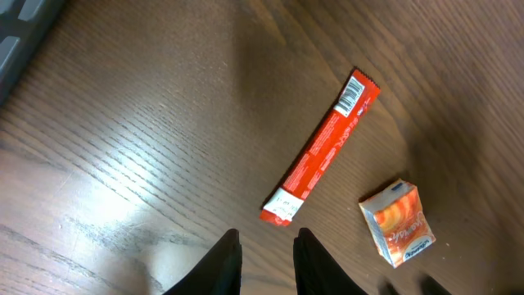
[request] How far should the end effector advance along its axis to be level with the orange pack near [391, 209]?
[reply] 0.119 meters
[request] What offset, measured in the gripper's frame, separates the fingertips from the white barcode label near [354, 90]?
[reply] right by 0.078 meters, up by 0.015 meters, forward by 0.157 meters
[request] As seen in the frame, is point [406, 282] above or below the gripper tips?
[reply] below
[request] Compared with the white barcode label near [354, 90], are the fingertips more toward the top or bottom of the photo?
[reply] bottom
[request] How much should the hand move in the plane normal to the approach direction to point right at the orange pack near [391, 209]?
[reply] right by 0.116 meters, down by 0.083 meters
